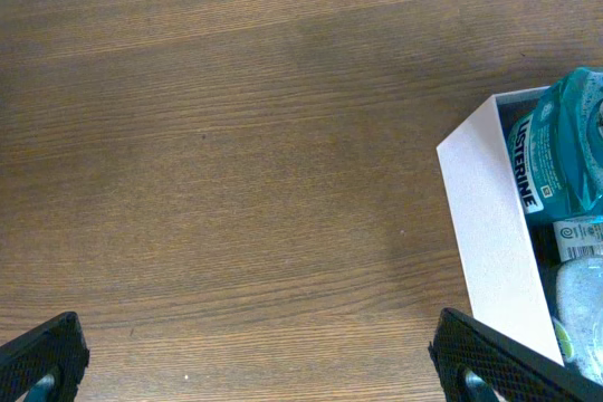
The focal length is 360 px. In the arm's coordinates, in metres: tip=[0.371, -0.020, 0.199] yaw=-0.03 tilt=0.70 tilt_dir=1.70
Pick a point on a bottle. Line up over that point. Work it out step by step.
Bottle: at (563, 140)
Where the gripper would land: (292, 301)
Error right in the picture ≈ 0.142 m
Error up in the picture ≈ 0.084 m
Picture right, in the arm's axes = (cos(yaw), sin(yaw)) = (cos(-0.03), sin(-0.03)) = (1.000, -0.030)
Picture up, in the arm's axes = (-sin(yaw), cos(yaw)) = (0.030, 1.000)
Move = error right × picture right + error up × picture up = 0.142 × (1.000, -0.030) + 0.084 × (0.030, 1.000) = (0.145, 0.080) m
New position = tip + move = (0.371, -0.020) + (0.145, 0.080) = (0.516, 0.060) m
Length of the move = √(0.145² + 0.080²) = 0.166 m
Already lined up (within 0.02 m)? 0.166 ≥ 0.02, so no
